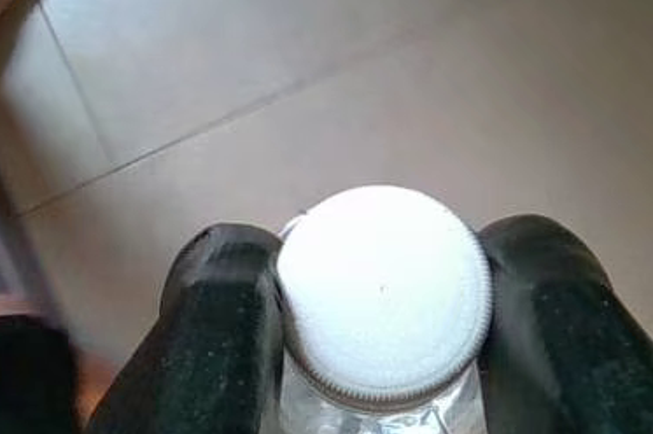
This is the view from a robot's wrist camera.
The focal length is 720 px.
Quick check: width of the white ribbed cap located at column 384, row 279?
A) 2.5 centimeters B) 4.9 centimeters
A)
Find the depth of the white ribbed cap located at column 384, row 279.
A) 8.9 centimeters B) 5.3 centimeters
A)
